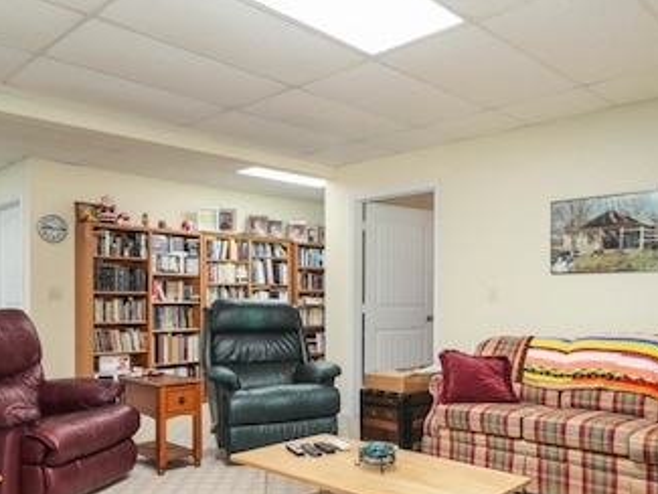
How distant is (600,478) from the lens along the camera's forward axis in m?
2.91

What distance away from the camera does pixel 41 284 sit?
17.3 ft

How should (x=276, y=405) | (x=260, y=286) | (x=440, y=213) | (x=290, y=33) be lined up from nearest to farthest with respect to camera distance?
(x=290, y=33)
(x=276, y=405)
(x=440, y=213)
(x=260, y=286)

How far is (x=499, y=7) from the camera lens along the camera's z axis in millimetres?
2692

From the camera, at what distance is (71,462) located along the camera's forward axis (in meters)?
3.01

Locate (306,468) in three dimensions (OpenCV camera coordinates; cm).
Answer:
(-9, 93, 240)

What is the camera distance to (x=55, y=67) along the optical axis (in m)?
3.42

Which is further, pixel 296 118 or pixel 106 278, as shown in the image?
pixel 106 278

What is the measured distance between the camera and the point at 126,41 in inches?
121

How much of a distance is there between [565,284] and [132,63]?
3.04 metres

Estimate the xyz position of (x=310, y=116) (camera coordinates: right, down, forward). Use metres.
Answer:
(-0.12, -0.87, 4.24)

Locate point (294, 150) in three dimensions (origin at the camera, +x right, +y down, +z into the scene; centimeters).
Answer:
(-29, -79, 525)

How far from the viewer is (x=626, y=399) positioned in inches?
130

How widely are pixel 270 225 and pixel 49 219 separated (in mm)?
2385

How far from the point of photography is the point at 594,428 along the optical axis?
9.74 feet

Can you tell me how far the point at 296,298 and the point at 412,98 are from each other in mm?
3585

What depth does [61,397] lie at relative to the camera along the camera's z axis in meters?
3.46

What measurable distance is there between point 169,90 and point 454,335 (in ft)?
8.98

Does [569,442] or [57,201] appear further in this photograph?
[57,201]

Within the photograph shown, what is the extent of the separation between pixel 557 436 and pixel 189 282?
13.9 feet

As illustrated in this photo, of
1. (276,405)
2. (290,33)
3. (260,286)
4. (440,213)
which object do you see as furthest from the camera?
(260,286)

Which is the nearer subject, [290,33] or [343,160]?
[290,33]

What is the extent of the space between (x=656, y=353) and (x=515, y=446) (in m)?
0.97
